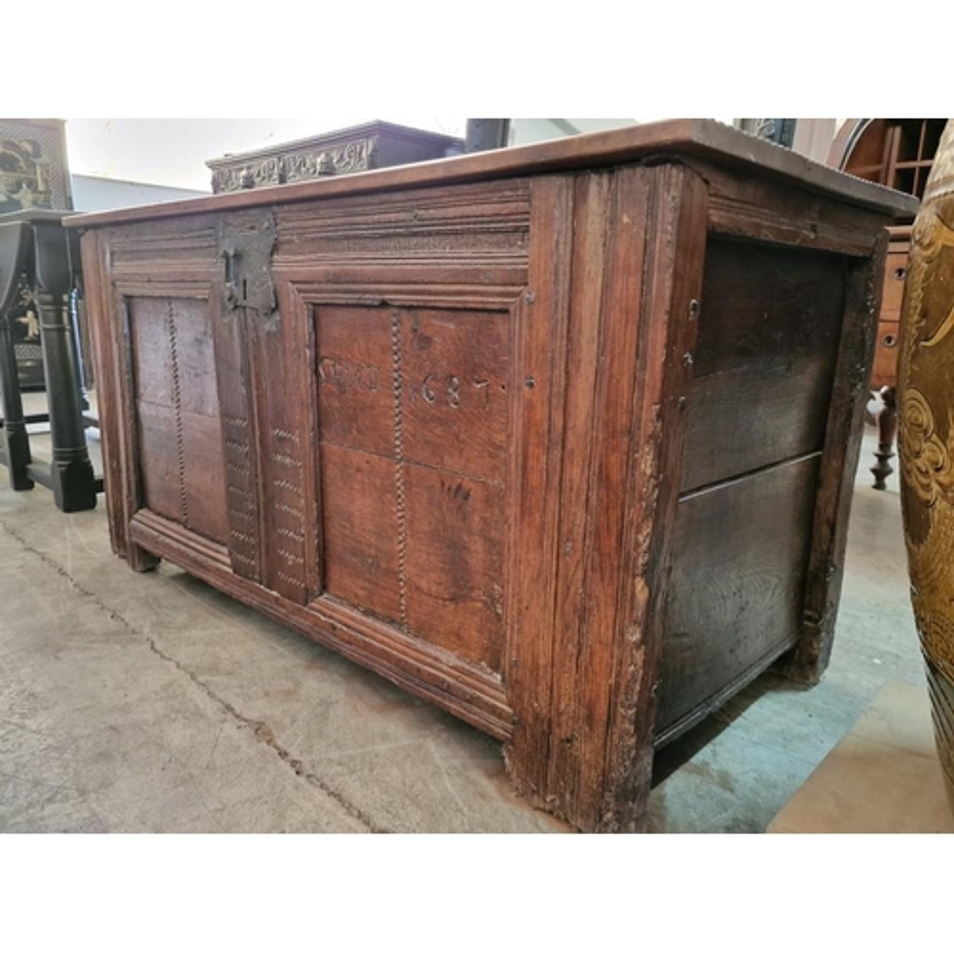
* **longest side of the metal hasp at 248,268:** 0.20 m
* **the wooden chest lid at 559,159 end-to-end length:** 1.05 m
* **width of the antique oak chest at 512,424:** 1.13 m
